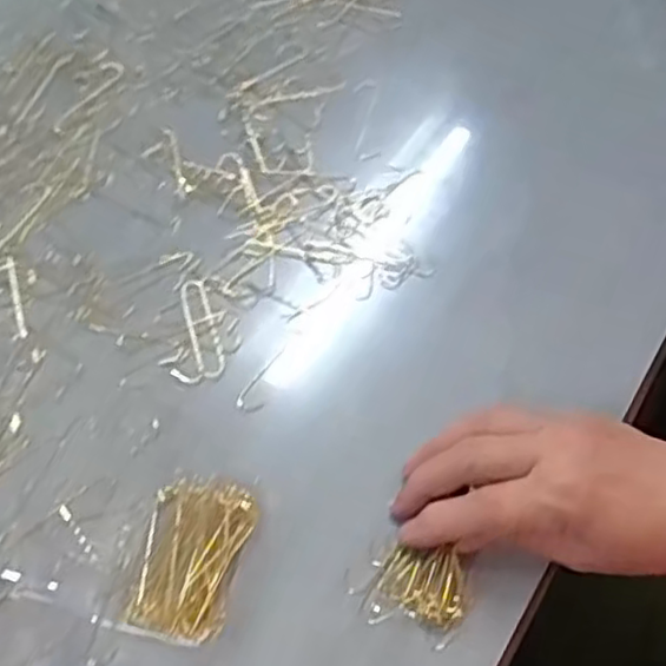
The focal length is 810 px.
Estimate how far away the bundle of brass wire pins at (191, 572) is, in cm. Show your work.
Edges: (217, 480), (168, 640)
True size ≈ 7.6 cm
Size in the image = √((217 - 168)² + (640 - 480)²) = 167 px
Depth = focal length × true size / size in the image = 810 × 7.6 / 167 = 36.9 cm
